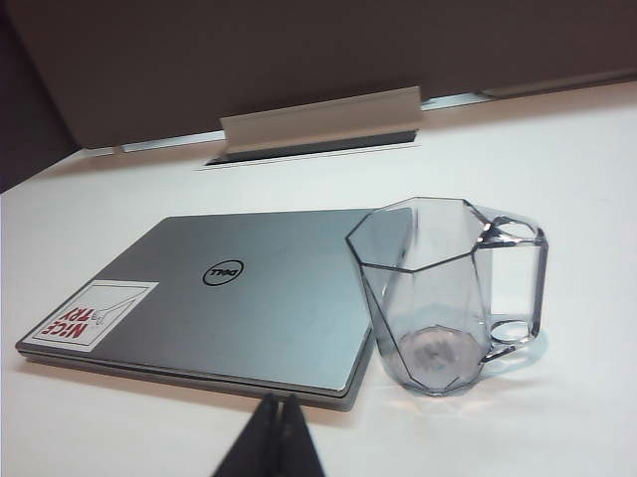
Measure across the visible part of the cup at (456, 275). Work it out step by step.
Real size ~ 10.9 cm
Edges: (435, 198), (483, 368)
Size in pixels = sqrt((483 - 435)**2 + (368 - 198)**2) = 177 px
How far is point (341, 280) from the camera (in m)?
0.374
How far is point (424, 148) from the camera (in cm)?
62.9
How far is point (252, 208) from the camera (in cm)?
59.8
